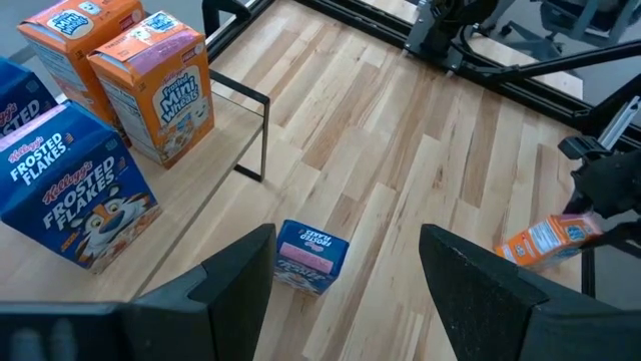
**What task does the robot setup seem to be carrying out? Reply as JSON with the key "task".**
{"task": "moving small cereal boxes between the table and a shelf"}

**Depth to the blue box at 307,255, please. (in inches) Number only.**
12.8

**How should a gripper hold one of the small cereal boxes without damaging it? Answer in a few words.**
Gently, by opposite sides, without crushing

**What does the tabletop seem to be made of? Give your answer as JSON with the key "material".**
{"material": "wood"}

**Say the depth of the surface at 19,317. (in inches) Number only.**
1.4

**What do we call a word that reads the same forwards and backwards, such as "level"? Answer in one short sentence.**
It is called a palindrome.

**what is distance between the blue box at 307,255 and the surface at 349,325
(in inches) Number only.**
6.1

